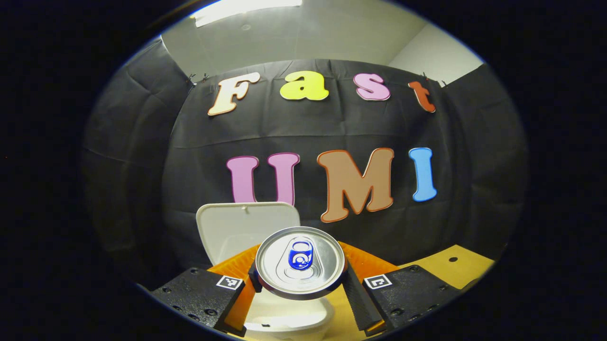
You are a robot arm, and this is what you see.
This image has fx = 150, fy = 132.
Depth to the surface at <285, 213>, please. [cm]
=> About 23.6 centimetres.
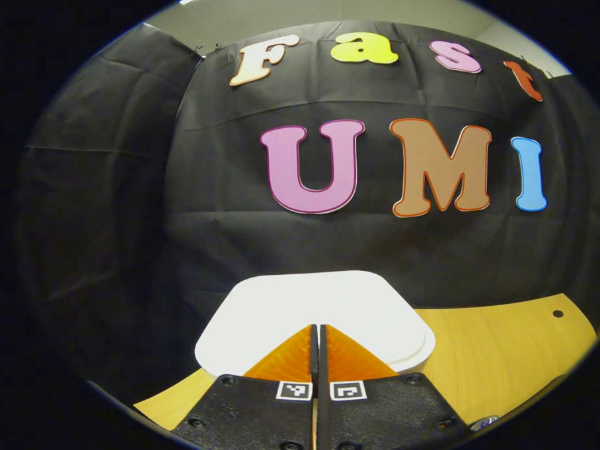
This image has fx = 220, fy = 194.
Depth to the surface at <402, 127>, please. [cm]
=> About 43.3 centimetres.
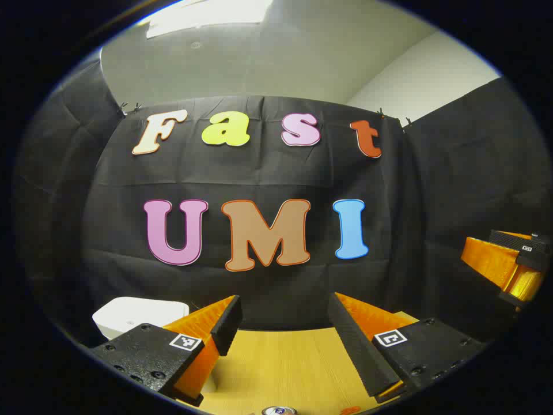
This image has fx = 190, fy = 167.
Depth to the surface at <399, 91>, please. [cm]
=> About 89.6 centimetres.
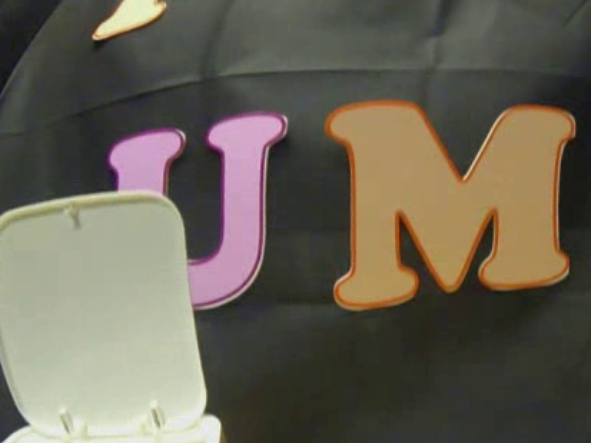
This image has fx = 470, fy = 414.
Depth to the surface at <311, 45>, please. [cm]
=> About 66.6 centimetres.
